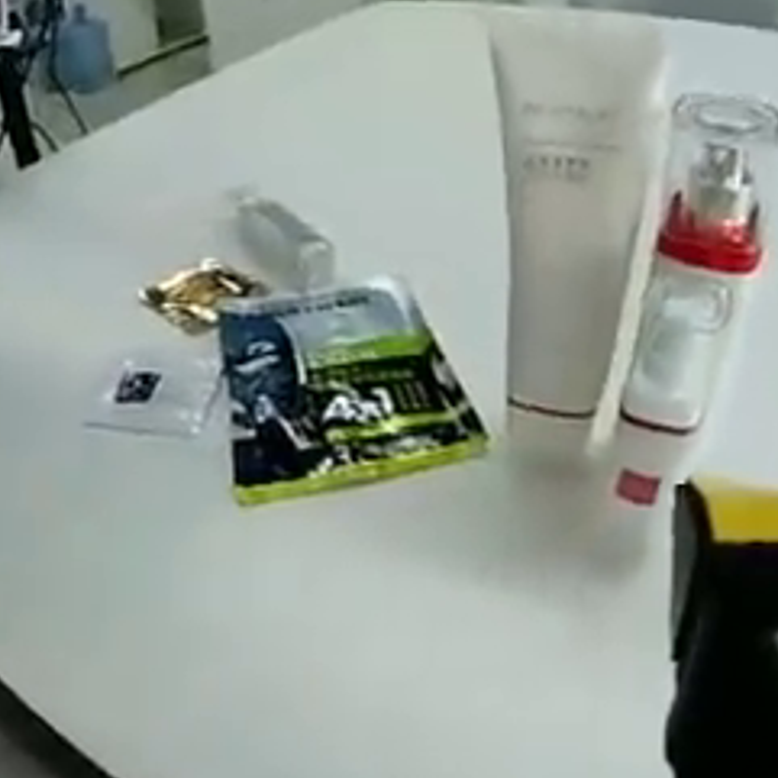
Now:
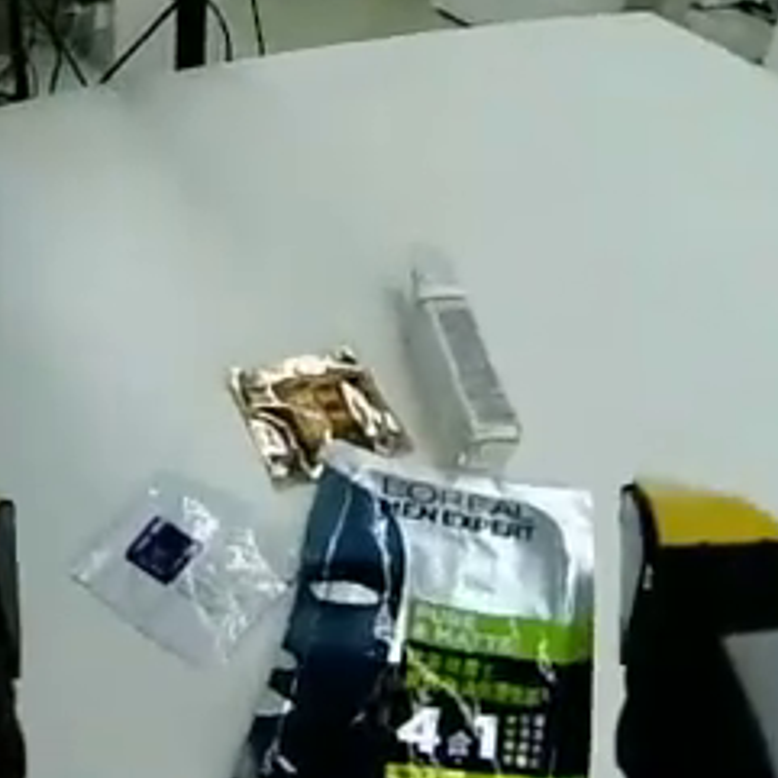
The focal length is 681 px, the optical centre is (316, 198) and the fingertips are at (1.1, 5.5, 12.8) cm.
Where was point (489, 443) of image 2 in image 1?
[312, 257]
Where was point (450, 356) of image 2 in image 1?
[274, 228]
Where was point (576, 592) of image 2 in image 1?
[410, 316]
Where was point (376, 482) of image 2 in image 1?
[255, 309]
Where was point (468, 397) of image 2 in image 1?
[291, 239]
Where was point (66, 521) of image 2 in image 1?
[63, 403]
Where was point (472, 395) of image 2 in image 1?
[295, 240]
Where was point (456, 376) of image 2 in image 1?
[282, 236]
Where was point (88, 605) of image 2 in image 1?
[97, 434]
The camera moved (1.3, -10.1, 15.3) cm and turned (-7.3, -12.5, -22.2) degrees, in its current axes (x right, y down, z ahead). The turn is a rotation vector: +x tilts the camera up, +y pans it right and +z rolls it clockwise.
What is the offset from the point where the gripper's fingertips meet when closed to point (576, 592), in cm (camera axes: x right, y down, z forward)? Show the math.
Match in image 1: (410, 316)
Lens distortion: too large to triangulate
Estimated depth ~ 21.8 cm
Right of the camera ~ 10.1 cm
Down from the camera ~ 15.3 cm
From the fingertips = (right, down, depth) - fingertips = (10.1, 15.3, 21.8) - (1.1, 5.5, 12.8) = (9.0, 9.8, 9.0) cm
Would closing now pinch that exact spot? no
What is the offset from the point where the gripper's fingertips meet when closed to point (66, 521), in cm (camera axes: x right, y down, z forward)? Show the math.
Match in image 1: (63, 403)
Lens distortion: too large to triangulate
Estimated depth ~ 22.5 cm
Right of the camera ~ -9.5 cm
Down from the camera ~ 12.3 cm
From the fingertips = (right, down, depth) - fingertips = (-9.5, 12.3, 22.5) - (1.1, 5.5, 12.8) = (-10.6, 6.8, 9.7) cm
Would closing now pinch that exact spot? no
